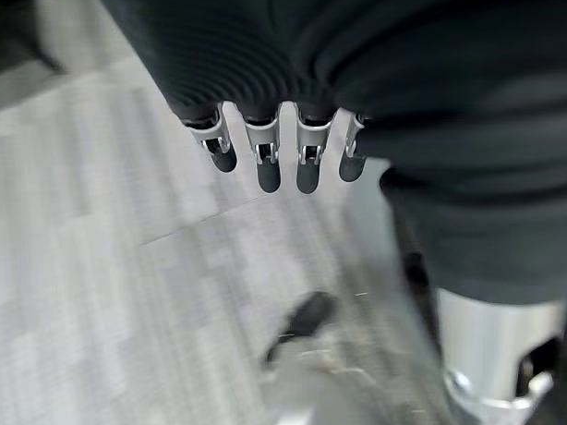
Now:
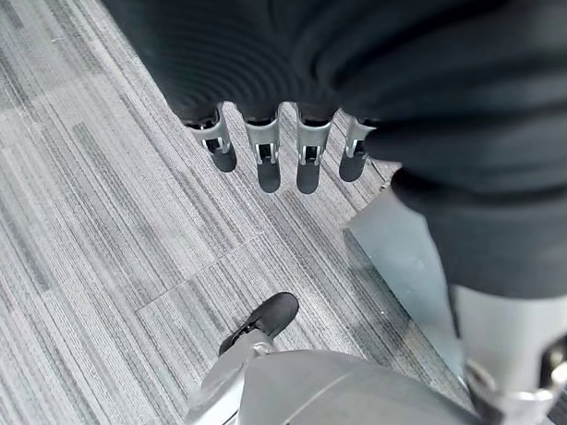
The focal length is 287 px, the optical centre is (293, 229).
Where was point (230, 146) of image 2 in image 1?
on the gripper
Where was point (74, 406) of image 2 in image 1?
[74, 306]
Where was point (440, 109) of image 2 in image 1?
on the gripper
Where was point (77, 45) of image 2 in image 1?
hidden
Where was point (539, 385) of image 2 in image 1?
on the gripper
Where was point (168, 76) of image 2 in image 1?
on the gripper
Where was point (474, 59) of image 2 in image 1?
on the gripper
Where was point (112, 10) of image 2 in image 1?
on the gripper
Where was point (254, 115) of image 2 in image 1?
on the gripper
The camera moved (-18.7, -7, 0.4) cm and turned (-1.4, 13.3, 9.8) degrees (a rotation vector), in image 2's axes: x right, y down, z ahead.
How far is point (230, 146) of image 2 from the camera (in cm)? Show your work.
Match in image 1: it moves with the camera, so can't triangulate
Depth by eye ≈ 16.0 cm
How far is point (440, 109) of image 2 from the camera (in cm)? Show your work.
Match in image 1: it moves with the camera, so can't triangulate
Depth by eye ≈ 5.1 cm
